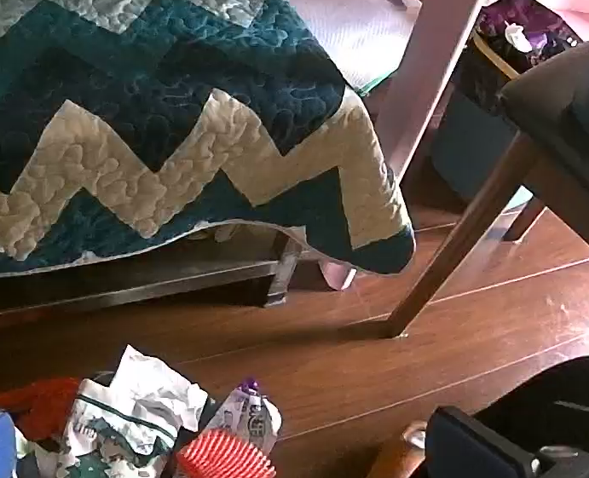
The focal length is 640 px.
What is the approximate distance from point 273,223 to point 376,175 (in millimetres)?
147

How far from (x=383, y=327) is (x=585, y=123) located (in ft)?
1.501

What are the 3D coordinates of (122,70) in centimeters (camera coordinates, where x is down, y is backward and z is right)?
(-16.7, -59.7, -16.6)

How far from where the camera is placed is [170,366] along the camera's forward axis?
815mm

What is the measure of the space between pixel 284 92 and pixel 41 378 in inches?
18.24

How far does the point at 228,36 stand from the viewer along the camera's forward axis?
67.3cm

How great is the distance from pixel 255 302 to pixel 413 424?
28.3 centimetres

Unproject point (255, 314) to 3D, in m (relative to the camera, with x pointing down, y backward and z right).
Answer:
(0.107, -0.900, -0.055)

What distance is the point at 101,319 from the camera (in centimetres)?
83.8

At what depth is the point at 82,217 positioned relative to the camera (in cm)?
59.5

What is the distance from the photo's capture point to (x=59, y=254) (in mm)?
629

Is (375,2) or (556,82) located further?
(375,2)

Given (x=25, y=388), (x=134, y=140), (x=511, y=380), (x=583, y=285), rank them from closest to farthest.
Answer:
(x=134, y=140) → (x=25, y=388) → (x=511, y=380) → (x=583, y=285)

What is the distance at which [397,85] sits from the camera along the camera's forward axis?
71.8 cm

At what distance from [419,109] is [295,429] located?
426 mm

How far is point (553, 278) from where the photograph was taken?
3.618 ft

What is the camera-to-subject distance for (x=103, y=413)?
68.2 cm

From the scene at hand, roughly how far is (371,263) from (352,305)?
0.175 m

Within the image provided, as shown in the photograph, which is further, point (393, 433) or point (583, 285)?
point (583, 285)

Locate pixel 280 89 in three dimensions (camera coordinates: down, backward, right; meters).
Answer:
(-0.150, -0.629, -0.013)

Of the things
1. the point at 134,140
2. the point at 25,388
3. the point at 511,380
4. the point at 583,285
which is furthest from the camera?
the point at 583,285

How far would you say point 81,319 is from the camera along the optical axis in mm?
831

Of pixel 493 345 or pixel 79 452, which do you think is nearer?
pixel 79 452
